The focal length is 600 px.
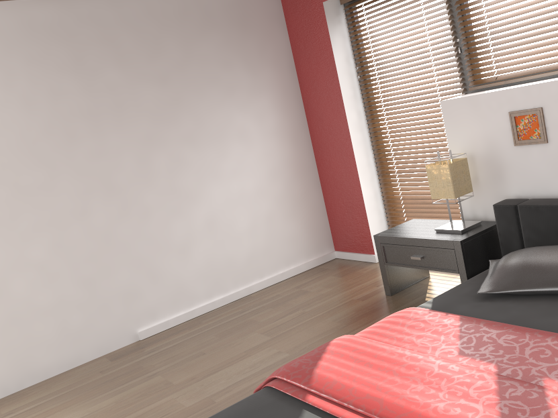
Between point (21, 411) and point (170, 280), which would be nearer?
point (21, 411)

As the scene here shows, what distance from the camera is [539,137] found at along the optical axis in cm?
336

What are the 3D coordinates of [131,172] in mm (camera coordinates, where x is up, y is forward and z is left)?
(259, 4207, 1050)

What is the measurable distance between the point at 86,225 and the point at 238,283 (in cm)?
131

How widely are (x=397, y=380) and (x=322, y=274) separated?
274 centimetres

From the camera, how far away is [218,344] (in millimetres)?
3846

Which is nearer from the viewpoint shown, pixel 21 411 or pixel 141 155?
pixel 21 411

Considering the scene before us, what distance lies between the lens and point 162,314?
436 centimetres

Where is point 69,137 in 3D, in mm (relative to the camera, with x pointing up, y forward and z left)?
(484, 3950, 1413)

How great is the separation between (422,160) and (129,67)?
2.24m

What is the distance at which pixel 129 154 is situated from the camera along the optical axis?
4.20m

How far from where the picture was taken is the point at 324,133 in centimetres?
497

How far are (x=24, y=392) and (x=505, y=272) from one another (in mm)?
2943

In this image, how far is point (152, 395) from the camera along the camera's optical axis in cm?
330

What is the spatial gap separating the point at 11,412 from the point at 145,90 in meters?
2.28

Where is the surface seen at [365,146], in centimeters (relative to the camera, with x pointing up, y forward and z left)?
(50, 481, -70)

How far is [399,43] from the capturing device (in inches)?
169

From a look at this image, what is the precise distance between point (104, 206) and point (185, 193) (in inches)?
24.8

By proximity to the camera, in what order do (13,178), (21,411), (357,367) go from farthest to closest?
(13,178)
(21,411)
(357,367)

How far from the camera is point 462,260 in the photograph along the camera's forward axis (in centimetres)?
346

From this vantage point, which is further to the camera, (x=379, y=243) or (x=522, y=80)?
(x=379, y=243)

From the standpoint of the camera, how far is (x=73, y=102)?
396 centimetres

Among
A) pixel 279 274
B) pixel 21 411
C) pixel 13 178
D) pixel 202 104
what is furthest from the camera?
pixel 279 274
